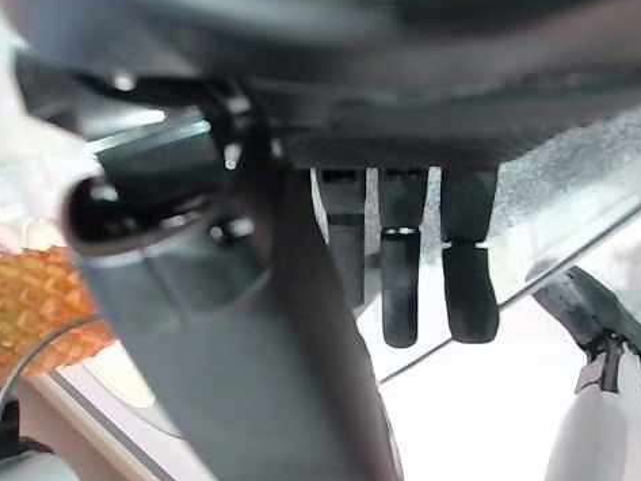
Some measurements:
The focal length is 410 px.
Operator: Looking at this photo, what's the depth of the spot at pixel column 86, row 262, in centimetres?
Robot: The distance between the lens and the spot at pixel column 86, row 262 is 5.1 cm.
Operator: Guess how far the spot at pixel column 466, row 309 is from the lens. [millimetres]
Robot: The z-distance from the camera to the spot at pixel column 466, row 309 is 152 mm.
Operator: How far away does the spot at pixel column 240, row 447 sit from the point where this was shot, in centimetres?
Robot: The spot at pixel column 240, row 447 sits 6.5 cm from the camera.
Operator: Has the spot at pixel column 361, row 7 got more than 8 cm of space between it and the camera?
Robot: no
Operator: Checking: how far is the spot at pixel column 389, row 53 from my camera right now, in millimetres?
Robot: Looking through the camera, the spot at pixel column 389, row 53 is about 43 mm away.
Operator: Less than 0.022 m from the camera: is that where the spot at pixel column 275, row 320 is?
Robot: no
